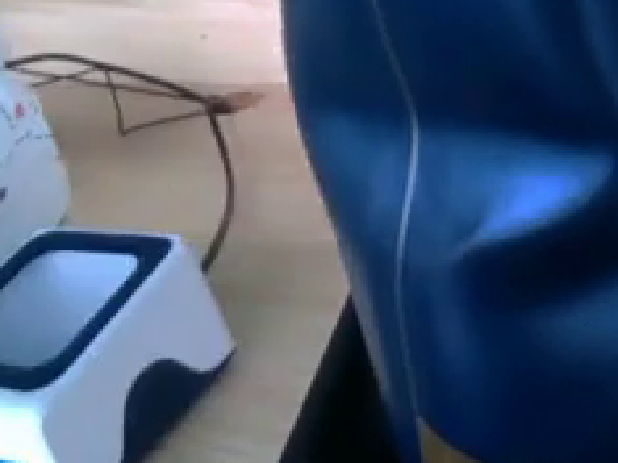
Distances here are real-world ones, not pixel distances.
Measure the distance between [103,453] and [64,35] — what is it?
0.704 m

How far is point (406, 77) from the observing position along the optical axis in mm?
55

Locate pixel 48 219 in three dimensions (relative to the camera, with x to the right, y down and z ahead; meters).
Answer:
(-0.180, -0.008, 0.664)

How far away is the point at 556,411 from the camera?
0.198 ft

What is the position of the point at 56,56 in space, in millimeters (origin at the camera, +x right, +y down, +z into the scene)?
(-270, -193, 1027)

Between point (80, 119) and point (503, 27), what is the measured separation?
870mm

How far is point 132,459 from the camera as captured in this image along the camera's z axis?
399mm

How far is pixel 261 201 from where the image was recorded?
0.623 meters

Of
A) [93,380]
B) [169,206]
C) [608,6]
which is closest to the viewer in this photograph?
[608,6]

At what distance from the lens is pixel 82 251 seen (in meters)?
0.444

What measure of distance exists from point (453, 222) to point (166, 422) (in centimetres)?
37.6

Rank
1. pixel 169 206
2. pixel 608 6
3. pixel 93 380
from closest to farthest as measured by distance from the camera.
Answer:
pixel 608 6 → pixel 93 380 → pixel 169 206

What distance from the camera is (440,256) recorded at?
0.058m

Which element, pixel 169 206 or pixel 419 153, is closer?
pixel 419 153

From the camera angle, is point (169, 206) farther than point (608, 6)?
Yes

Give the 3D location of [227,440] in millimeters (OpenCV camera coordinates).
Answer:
(-35, 96, 409)

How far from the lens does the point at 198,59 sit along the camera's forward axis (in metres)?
0.886

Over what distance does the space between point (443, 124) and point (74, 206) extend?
0.672m

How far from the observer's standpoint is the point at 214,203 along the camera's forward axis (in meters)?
0.639

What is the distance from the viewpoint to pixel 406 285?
6.1 centimetres
